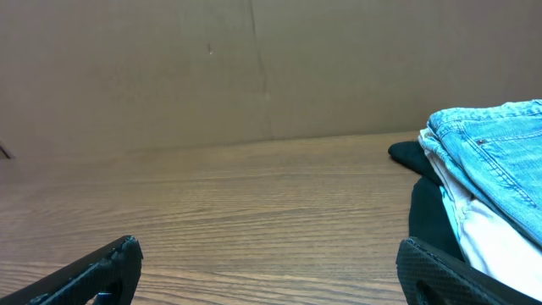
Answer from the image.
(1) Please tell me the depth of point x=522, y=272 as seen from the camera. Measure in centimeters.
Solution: 22.7 centimetres
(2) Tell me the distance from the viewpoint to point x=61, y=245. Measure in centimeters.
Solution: 41.7 centimetres
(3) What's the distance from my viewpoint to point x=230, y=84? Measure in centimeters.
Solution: 60.3 centimetres
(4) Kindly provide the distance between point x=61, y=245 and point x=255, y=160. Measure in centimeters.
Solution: 35.4 centimetres
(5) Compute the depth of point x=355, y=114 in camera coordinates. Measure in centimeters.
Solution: 60.2 centimetres
